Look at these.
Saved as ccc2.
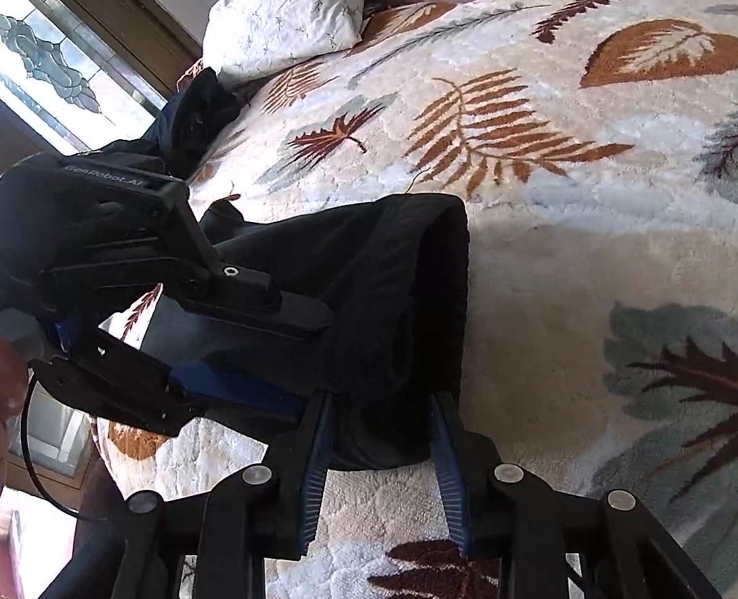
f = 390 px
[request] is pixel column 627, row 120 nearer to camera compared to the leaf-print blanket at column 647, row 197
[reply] no
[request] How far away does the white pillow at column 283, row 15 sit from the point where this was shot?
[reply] Close to 19.1 inches.
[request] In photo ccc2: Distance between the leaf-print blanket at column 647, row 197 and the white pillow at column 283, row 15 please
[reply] approx 23.4 inches
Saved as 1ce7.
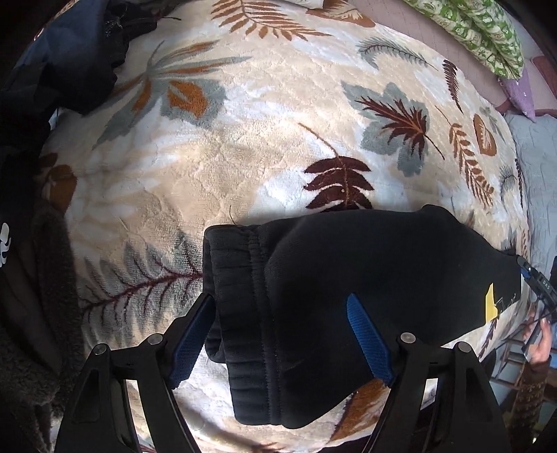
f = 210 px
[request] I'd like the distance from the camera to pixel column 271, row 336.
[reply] That's 4.0 inches.
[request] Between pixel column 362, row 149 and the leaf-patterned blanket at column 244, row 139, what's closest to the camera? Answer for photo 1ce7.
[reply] That would be the leaf-patterned blanket at column 244, row 139.
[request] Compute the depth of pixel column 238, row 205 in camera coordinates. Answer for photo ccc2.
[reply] Close to 14.8 inches.
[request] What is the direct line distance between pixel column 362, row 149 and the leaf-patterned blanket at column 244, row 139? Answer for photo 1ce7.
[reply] About 4.2 inches, straight-line.
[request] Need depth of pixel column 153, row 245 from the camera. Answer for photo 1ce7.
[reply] Roughly 5.0 inches from the viewpoint.
